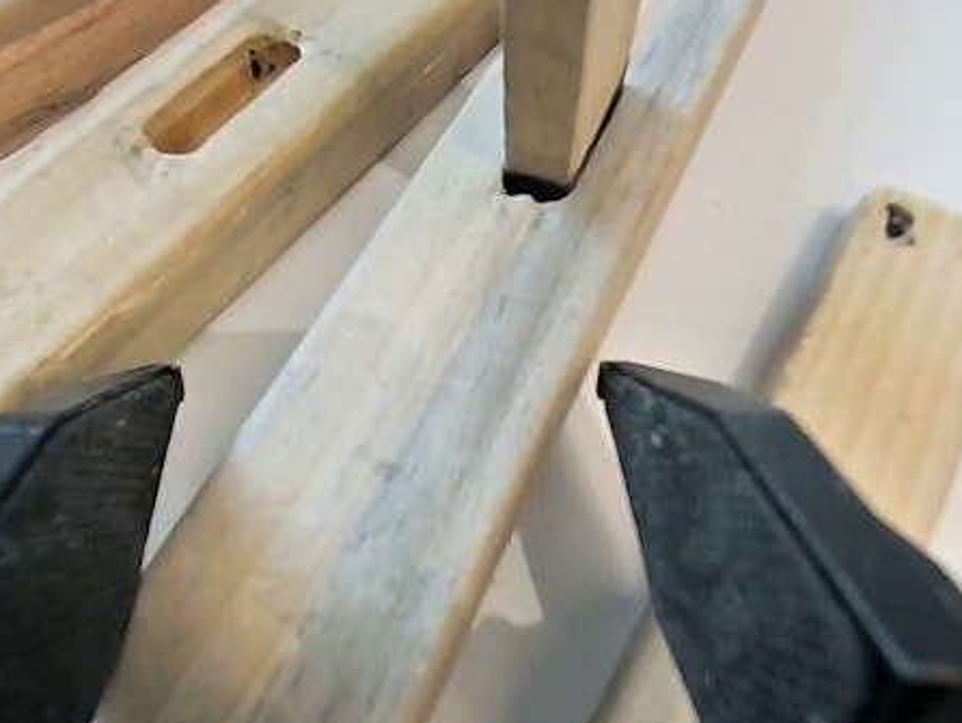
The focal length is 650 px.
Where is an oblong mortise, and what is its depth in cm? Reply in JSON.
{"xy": [203, 106], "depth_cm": 12.5}
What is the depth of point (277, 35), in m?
0.130
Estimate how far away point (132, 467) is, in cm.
8.2
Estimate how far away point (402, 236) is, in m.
0.107
